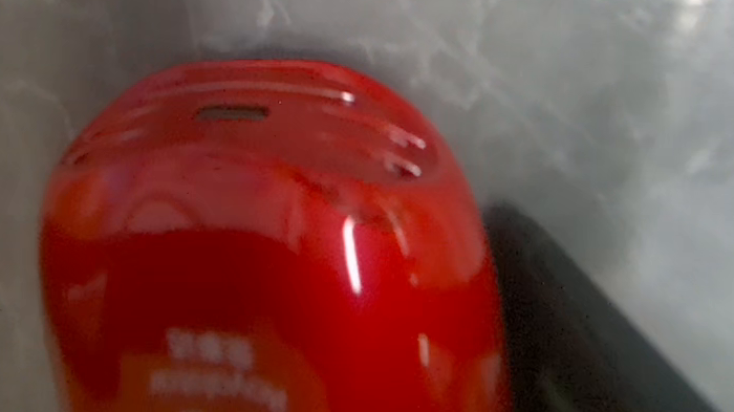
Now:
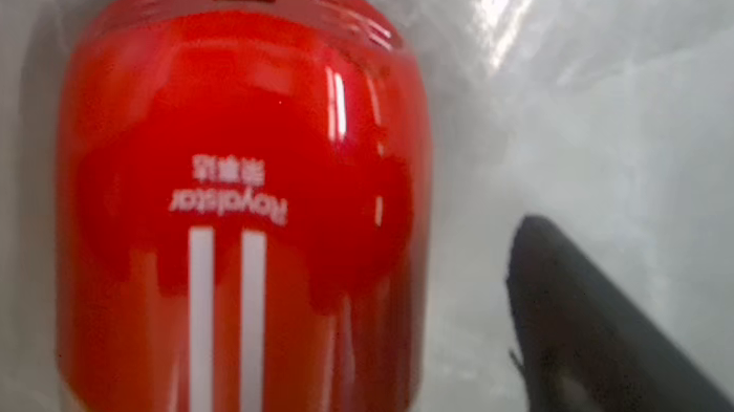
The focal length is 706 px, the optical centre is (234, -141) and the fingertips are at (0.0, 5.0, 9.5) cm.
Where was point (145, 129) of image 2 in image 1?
[111, 296]
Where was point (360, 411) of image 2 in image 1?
out of view
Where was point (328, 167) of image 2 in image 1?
[333, 344]
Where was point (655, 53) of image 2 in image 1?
out of view
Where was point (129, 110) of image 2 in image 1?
[95, 271]
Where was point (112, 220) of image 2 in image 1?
[95, 397]
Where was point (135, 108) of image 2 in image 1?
[101, 269]
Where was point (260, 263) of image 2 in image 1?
out of view
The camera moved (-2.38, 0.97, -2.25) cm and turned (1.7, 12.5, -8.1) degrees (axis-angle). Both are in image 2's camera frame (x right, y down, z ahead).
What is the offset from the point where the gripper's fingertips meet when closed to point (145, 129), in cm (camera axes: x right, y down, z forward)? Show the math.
Same point in image 1: (111, 296)
Lens distortion: small
Corrected for the turn = (111, 296) rotated by (-1.7, -12.5, 8.1) degrees = (-131, 325)
Parallax in x = -131 - 145 = -276 px
Pixels from centre = -131 - 234 = -365 px
Depth = (focal length * move right - pixels from centre * move ahead) / parallax = (706 * (-2.38) - (-365) * (-2.25)) / (-276) = (-1680.28 - 821.25) / (-276) = -2501.53 / (-276) = 9.1 cm
Right of the camera ~ -1.1 cm
Down from the camera ~ 3.2 cm
Offset = (right, down, depth) - fingertips = (-1.1, 3.2, 9.1) - (0.0, 5.0, 9.5) = (-1.1, -1.8, -0.4) cm
Between the fingers? no
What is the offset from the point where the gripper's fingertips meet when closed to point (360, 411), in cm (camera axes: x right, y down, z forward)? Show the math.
Same point in image 1: out of view, so can't triangulate
Depth ~ 9.4 cm
Right of the camera ~ 1.7 cm
Down from the camera ~ 6.9 cm
Offset = (right, down, depth) - fingertips = (1.7, 6.9, 9.4) - (0.0, 5.0, 9.5) = (1.7, 1.9, -0.1) cm
Between the fingers? maybe
